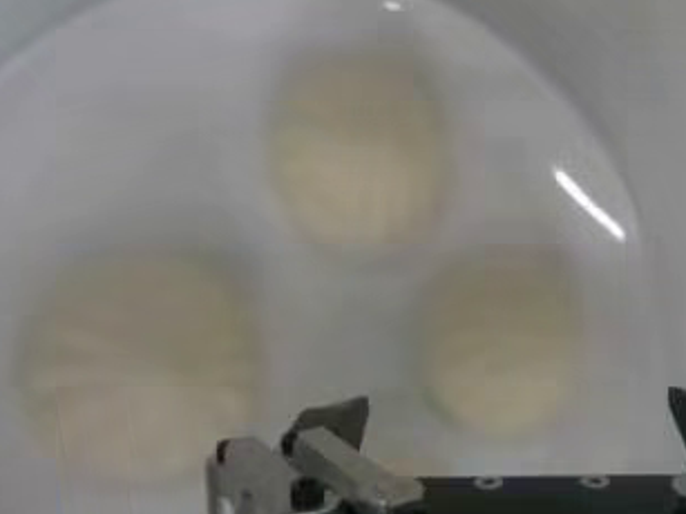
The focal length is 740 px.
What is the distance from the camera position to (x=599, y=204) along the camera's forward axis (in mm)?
343

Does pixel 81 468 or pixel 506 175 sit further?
pixel 506 175

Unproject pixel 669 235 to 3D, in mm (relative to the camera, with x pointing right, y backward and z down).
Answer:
(182, -387, -12)

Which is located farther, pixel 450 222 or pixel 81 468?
pixel 450 222

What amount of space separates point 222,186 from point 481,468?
0.549 feet

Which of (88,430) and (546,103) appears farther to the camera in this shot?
(546,103)

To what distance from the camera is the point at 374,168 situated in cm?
33.3

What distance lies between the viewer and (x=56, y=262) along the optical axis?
290 millimetres

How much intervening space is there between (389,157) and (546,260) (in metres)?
0.09

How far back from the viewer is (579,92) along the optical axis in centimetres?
38.0

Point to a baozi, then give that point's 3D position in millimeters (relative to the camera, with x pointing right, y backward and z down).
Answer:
(497, 334), at (73, -342, 36)

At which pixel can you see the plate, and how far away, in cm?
[39,128], 28.3 cm

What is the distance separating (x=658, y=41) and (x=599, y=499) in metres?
0.33

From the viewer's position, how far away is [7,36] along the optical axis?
30.3 cm

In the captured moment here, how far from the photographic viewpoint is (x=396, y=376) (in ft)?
1.07

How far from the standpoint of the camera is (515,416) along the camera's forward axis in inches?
13.34

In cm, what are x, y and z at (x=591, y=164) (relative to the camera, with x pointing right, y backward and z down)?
(12.0, -34.2, -4.5)

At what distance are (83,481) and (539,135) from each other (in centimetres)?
23.6

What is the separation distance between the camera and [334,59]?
0.32 m
